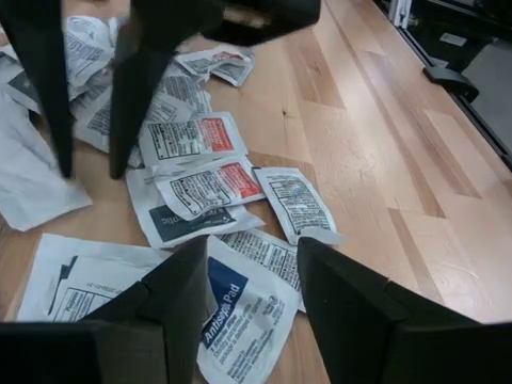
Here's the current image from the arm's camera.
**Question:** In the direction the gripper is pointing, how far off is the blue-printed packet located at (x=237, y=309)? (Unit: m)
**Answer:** 0.01m

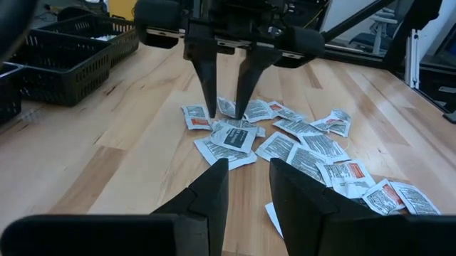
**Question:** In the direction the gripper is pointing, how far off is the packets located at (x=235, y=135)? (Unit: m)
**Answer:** 0.16m

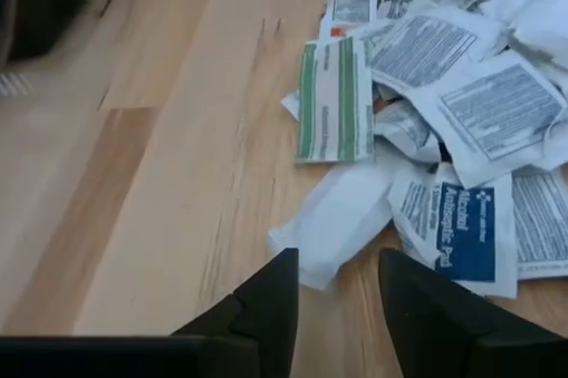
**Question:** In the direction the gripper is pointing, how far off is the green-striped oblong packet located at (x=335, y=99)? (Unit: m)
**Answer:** 0.07m

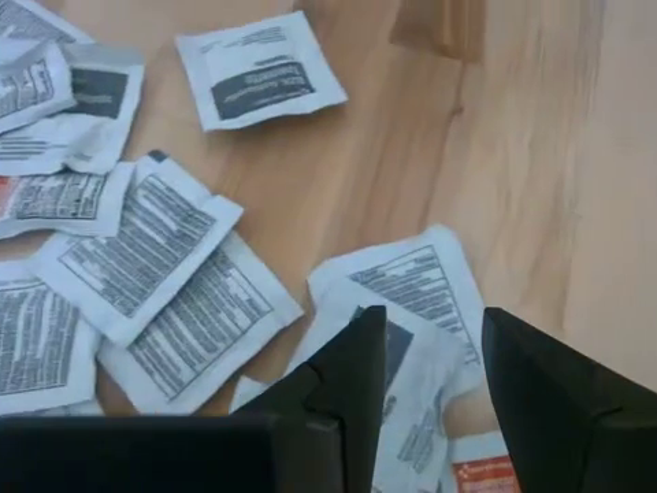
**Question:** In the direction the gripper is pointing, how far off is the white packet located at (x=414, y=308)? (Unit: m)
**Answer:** 0.03m

